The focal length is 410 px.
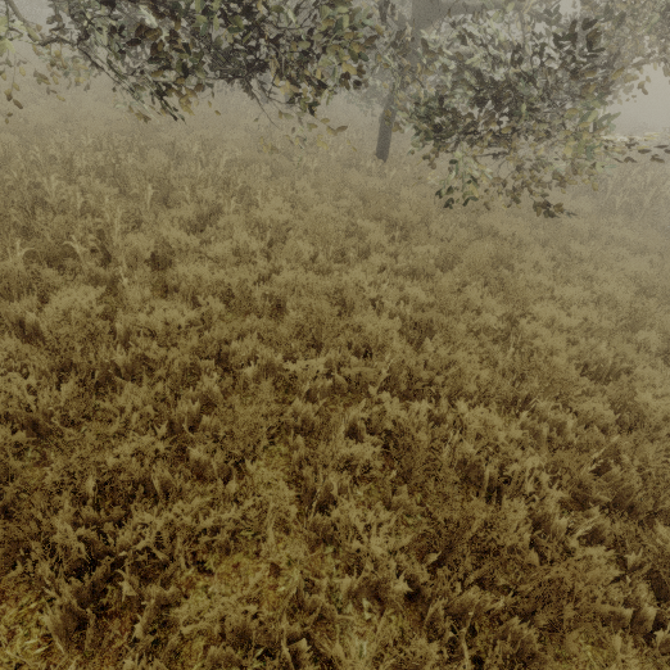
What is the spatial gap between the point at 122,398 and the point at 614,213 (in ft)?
46.8

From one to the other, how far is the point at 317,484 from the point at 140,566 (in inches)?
54.1

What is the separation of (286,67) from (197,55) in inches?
48.6

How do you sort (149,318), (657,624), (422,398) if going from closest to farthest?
(657,624) → (149,318) → (422,398)

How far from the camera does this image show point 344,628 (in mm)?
2835

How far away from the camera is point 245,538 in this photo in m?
3.19

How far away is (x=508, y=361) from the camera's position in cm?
524

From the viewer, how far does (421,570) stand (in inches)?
119

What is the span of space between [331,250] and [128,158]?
494 centimetres

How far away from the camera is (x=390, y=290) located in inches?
242

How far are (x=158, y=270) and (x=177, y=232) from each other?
666mm

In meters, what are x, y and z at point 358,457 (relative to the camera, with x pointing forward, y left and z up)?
(3.62, -0.20, -1.07)

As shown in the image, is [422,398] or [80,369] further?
[422,398]

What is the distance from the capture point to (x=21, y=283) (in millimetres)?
4988

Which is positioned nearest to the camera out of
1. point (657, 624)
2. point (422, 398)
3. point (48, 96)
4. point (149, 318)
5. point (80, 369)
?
point (657, 624)

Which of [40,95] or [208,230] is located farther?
[40,95]

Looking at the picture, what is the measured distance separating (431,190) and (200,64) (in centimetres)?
751

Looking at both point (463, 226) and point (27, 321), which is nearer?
point (27, 321)

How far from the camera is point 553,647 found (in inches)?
118

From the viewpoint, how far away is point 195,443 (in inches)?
144

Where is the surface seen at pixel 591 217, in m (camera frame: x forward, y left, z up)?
(10.42, -6.42, 2.97)

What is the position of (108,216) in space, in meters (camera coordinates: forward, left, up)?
(5.76, 3.24, 1.70)

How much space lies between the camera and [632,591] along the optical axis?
10.5ft
